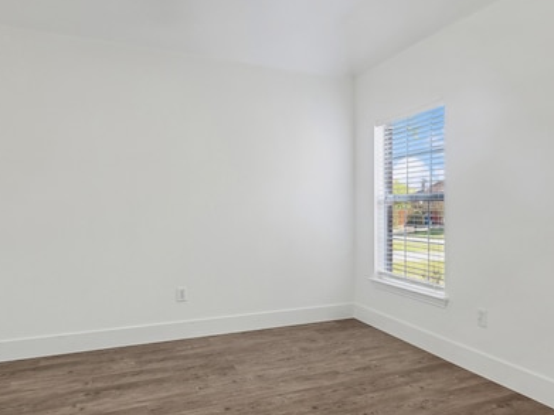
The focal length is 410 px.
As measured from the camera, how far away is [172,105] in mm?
3674

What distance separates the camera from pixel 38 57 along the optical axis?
10.7 ft

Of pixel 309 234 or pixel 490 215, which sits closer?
pixel 490 215

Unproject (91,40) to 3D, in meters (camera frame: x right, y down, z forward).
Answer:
(-1.53, -1.38, 3.41)

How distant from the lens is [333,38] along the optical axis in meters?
3.73

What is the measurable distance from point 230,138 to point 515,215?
96.1 inches

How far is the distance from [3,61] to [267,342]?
3070 mm

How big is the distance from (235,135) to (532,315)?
9.01 feet

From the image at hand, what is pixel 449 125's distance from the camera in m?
3.10

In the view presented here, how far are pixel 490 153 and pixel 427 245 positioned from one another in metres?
0.98

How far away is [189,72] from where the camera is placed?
3729 millimetres

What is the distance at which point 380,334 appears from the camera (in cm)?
376

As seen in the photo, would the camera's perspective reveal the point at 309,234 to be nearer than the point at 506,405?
No

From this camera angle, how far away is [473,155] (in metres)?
2.90

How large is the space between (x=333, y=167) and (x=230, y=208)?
1.19 m

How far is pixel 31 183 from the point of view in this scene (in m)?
3.26

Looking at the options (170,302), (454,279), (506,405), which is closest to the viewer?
(506,405)

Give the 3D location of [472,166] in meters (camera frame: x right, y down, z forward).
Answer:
(1.40, -0.30, 2.91)

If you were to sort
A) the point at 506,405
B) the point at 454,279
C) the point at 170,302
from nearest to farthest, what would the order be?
1. the point at 506,405
2. the point at 454,279
3. the point at 170,302

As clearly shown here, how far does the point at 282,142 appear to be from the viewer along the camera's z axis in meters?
4.08

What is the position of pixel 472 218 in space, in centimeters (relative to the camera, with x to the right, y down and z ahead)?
(140, 8, 292)

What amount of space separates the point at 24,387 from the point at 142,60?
2.63 metres
